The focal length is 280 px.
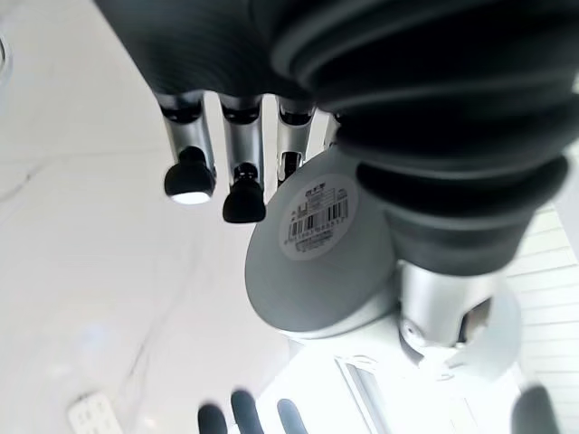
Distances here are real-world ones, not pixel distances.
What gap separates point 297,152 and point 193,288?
2.454 feet

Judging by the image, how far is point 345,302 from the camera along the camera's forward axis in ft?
0.28

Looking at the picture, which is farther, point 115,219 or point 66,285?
point 115,219

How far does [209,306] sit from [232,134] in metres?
0.78

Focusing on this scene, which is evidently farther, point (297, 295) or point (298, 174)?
point (298, 174)

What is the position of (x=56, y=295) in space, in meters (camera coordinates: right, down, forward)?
(-0.504, 0.133, 0.595)

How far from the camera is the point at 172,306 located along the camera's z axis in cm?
74.8

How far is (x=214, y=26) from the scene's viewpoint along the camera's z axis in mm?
65

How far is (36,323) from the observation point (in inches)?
22.00

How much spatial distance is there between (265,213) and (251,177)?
18 mm

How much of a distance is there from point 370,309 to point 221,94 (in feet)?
0.28

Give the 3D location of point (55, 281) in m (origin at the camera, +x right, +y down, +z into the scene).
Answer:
(-0.510, 0.106, 0.600)

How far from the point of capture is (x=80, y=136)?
723 mm

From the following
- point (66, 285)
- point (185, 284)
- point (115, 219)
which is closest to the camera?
point (66, 285)

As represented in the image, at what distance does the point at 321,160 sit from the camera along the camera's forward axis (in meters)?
0.12

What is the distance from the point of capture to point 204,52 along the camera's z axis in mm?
72

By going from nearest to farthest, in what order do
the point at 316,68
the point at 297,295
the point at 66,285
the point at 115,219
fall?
the point at 316,68
the point at 297,295
the point at 66,285
the point at 115,219

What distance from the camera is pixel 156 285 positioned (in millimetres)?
736

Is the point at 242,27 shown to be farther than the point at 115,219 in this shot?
No

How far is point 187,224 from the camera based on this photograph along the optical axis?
33.51 inches

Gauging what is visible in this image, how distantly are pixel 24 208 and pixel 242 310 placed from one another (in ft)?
1.93

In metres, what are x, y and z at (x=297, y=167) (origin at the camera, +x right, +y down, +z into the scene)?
(0.002, -0.034, 0.145)

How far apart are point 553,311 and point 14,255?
1.99m
